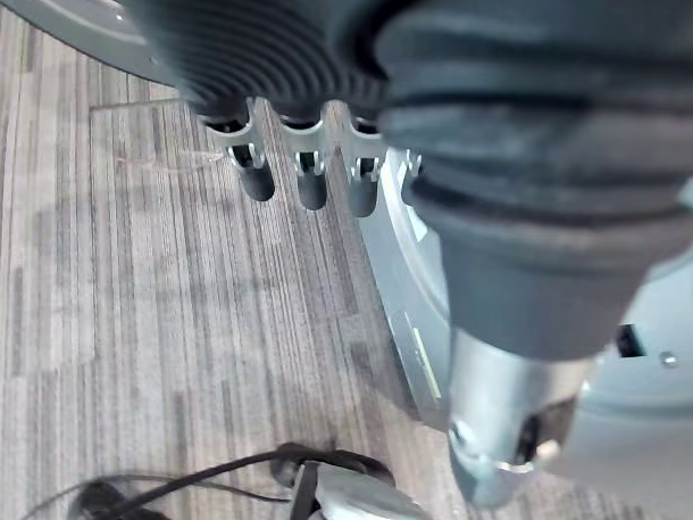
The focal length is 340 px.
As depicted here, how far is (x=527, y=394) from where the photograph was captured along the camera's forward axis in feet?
0.23

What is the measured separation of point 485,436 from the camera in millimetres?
80

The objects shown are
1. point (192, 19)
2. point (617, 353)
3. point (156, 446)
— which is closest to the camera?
point (192, 19)

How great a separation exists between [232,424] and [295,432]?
10.0 cm

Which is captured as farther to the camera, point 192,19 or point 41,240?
point 41,240

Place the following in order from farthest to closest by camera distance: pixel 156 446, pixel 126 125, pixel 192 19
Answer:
pixel 126 125, pixel 156 446, pixel 192 19

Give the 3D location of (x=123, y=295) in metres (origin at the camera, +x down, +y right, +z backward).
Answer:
(0.059, -0.372, -0.581)

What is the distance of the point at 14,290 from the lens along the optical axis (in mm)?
564

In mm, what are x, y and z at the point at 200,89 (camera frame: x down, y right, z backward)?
(-39, -34, -81)

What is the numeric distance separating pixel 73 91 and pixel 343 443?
2.698ft

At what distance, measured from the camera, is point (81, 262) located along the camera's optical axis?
589 millimetres

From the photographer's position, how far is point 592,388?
20.9 cm

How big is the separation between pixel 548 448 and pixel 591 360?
2.9 cm

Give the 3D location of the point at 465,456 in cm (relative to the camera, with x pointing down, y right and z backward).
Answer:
(5.2, 3.1, -9.0)

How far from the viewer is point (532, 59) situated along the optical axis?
47 mm

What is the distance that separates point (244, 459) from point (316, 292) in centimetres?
28.1

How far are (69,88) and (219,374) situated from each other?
62.8 centimetres

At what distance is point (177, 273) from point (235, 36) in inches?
23.94

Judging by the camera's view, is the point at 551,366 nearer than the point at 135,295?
Yes

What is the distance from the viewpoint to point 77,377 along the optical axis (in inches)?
21.21

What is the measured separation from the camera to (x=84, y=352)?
55.0 centimetres

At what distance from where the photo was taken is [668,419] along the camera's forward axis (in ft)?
0.55
